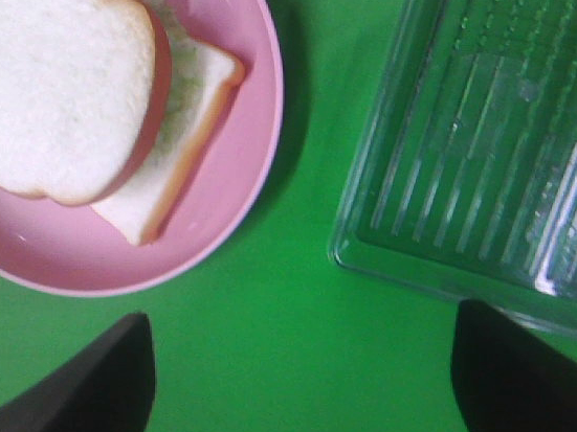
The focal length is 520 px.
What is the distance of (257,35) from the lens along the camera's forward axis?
247 mm

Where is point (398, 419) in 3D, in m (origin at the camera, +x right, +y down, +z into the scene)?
(0.058, 0.108, 0.278)

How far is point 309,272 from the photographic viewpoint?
277mm

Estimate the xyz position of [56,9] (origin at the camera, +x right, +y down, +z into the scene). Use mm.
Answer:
(-99, -88, 225)

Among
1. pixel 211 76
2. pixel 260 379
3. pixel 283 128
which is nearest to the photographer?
pixel 211 76

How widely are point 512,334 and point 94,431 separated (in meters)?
0.08

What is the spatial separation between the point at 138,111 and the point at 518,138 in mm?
175

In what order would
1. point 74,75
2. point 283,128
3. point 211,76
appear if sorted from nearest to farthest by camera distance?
point 74,75
point 211,76
point 283,128

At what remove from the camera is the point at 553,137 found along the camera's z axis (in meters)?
0.25

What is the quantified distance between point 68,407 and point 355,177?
0.667 ft

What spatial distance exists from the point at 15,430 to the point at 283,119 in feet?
0.70

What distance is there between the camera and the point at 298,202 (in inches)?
10.73

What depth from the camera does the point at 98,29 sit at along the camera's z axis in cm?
22.3

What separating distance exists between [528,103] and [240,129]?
13.9 cm

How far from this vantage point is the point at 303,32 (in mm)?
261

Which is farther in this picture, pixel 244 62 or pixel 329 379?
pixel 329 379

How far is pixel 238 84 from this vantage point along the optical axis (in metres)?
0.26

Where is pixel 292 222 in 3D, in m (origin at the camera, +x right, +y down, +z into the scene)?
(0.002, 0.003, 0.275)

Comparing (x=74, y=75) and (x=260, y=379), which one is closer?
(x=74, y=75)

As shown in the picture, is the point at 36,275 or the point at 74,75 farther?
the point at 36,275

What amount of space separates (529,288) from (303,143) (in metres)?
0.13

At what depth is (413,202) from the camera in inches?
10.30

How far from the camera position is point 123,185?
26.1 cm
